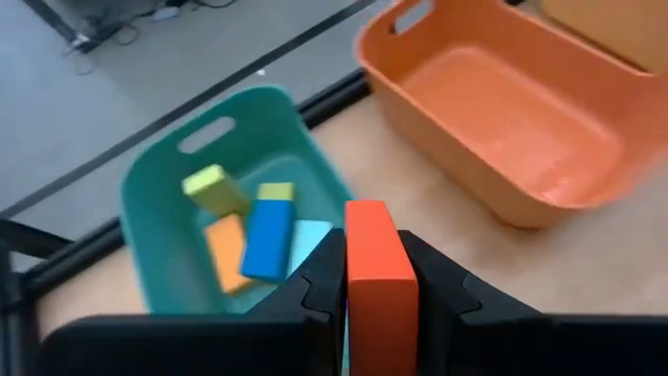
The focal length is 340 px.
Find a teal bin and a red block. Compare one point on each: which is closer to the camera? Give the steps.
Teal bin: at (167, 224), depth ≈ 26.9 cm
Red block: at (381, 274), depth ≈ 7.2 cm
Comparison: 7.2 < 26.9
Answer: red block
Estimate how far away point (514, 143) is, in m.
0.280
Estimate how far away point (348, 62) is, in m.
1.491
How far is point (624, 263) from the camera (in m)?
0.229
